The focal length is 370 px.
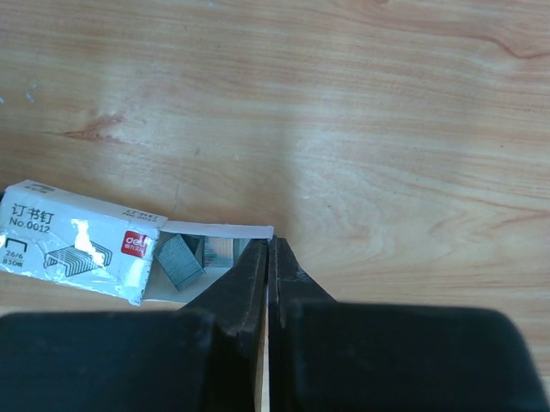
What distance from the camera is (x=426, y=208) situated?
0.507 feet

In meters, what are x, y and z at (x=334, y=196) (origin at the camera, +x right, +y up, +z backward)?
(0.024, 0.004, -0.150)

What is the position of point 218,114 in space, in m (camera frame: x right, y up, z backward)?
(-0.021, 0.034, -0.138)

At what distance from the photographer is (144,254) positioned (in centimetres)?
13.0

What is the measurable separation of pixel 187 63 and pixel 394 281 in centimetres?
12.4

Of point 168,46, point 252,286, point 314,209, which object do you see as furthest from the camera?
point 314,209

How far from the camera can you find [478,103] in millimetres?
144

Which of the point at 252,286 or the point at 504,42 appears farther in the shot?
the point at 504,42

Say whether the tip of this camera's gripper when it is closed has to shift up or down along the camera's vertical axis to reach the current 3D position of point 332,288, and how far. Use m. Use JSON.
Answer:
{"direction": "down", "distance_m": 0.019}

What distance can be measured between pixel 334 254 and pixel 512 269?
8.1 cm

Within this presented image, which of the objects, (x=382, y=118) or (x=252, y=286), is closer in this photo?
(x=252, y=286)

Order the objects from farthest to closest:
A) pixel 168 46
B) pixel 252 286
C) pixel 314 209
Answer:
pixel 314 209 → pixel 168 46 → pixel 252 286

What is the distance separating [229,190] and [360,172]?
53 millimetres

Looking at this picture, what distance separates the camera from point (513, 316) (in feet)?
0.566

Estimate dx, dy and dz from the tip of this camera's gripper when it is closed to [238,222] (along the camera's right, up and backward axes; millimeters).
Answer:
(-6, 10, -1)

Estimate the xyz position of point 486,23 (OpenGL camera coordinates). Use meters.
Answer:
(0.078, 0.067, -0.136)

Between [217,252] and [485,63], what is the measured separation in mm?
126

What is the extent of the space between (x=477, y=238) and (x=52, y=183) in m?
0.176

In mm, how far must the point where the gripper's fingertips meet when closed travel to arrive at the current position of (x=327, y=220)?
33

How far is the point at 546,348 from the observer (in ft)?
0.588

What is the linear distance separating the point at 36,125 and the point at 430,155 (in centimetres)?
15.2

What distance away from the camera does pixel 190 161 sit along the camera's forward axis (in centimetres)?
14.2

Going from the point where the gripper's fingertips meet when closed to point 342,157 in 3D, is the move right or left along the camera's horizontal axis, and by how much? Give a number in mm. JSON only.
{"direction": "right", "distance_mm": 36}

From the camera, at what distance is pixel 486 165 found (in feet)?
0.496

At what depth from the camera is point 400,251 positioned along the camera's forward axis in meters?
0.159

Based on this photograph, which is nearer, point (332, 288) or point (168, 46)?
point (168, 46)

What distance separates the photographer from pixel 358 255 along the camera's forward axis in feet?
0.519
